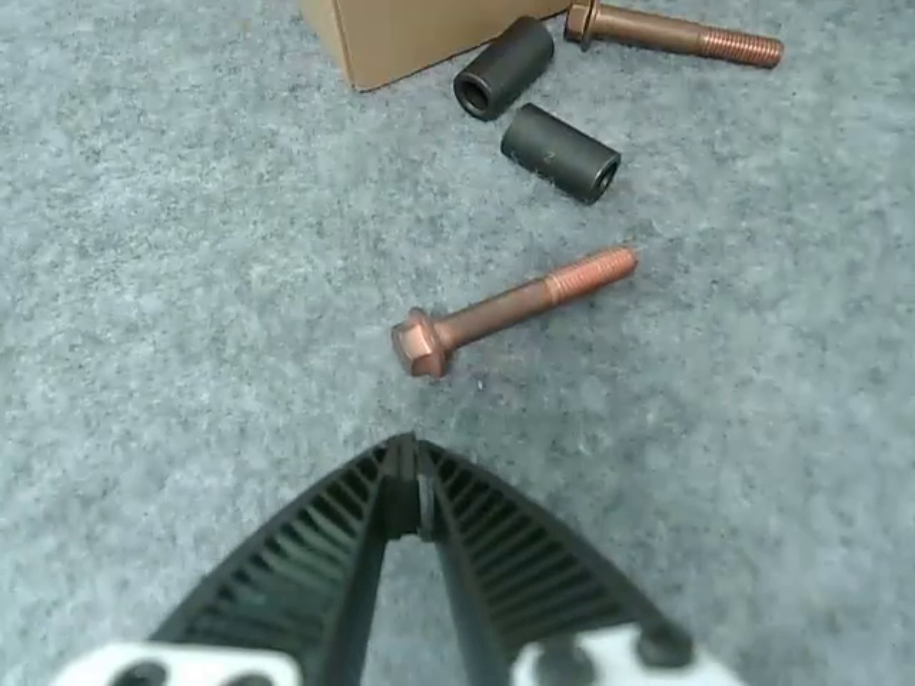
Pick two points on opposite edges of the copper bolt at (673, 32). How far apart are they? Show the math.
Real size ~ 7.3 cm
Edges: (567, 22), (780, 44)
Size in the image = sqrt((780 - 567)**2 + (44 - 22)**2) = 214 px
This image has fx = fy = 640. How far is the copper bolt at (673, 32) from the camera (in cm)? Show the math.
Depth = focal length * real size / size in the image = 640 * 7.3 / 214 = 21.8 cm
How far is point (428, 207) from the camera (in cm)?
20.6
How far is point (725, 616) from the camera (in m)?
0.156
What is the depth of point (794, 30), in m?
0.235
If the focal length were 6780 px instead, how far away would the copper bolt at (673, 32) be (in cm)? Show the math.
Depth = focal length * real size / size in the image = 6780 * 7.3 / 214 = 231.3 cm
